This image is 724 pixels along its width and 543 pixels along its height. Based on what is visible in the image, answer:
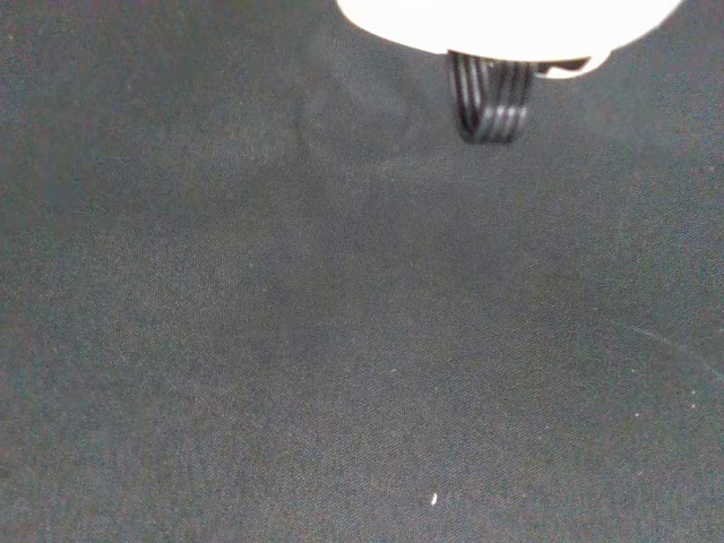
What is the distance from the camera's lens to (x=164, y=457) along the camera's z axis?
206 mm

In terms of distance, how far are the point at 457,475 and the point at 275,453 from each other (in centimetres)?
5.7

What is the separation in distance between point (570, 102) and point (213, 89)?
115 mm

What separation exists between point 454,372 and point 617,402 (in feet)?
0.179

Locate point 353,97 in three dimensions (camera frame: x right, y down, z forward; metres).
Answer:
(-0.004, -0.056, 0.219)

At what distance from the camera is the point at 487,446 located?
0.219m

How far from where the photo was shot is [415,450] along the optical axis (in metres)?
0.216

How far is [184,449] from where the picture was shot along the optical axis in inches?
8.14

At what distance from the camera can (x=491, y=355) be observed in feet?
0.724

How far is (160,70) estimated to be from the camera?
0.696 feet

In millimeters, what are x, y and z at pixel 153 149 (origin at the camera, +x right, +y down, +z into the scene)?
(-64, -37, 210)

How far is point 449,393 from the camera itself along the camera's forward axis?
21.8 centimetres

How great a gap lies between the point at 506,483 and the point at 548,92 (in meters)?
0.127

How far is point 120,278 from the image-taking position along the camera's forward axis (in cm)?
20.7

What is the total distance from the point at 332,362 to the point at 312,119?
0.077m

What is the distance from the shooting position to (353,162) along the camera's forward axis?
0.716 feet

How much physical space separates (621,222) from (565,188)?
0.072 feet

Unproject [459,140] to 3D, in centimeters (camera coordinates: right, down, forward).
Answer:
(3.1, -4.3, 22.3)
